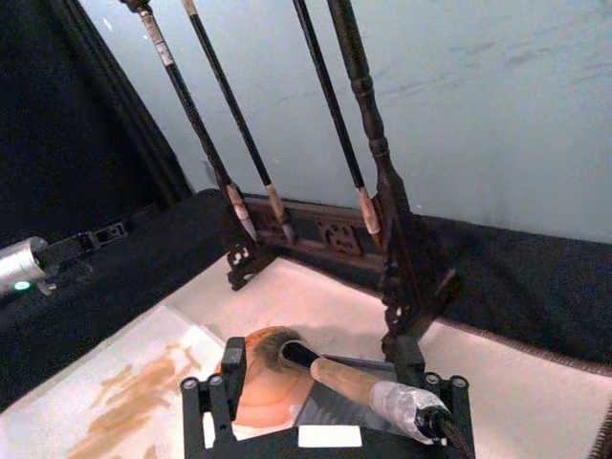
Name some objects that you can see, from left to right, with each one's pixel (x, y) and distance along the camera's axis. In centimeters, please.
- black curtain: [80, 150], 99.2 cm
- beige felt mat: [120, 400], 38.2 cm
- white paper sheet: [120, 400], 38.3 cm
- calligraphy brush: [370, 218], 27.8 cm
- dark wooden brush stand: [413, 273], 29.2 cm

